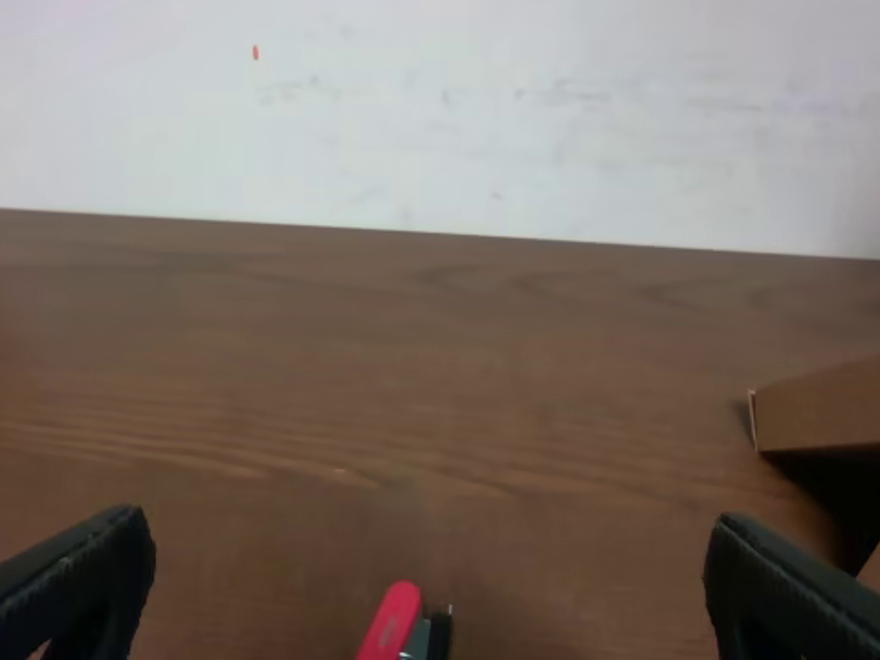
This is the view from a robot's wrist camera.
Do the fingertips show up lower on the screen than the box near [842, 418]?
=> Yes
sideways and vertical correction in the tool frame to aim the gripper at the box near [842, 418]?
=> 20.3 centimeters right, 9.2 centimeters down
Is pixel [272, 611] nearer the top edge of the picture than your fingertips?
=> No
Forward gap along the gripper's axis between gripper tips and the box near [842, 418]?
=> Approx. 16.8 centimeters
